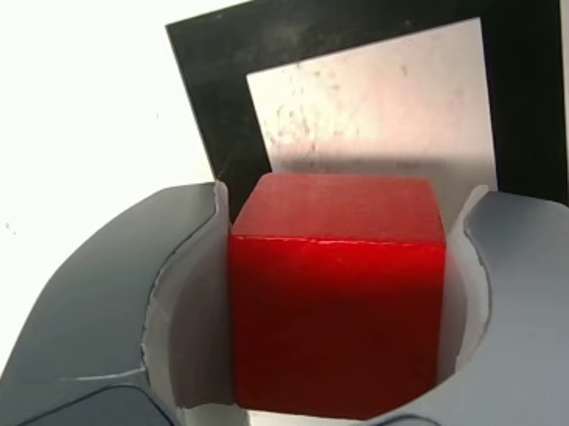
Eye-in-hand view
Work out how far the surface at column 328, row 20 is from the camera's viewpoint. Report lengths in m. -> 0.161 m
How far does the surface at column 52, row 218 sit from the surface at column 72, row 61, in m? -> 0.055 m
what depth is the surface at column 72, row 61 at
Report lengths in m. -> 0.174 m
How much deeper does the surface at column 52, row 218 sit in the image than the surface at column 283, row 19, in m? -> 0.037 m
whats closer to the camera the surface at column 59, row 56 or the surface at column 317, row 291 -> the surface at column 317, row 291
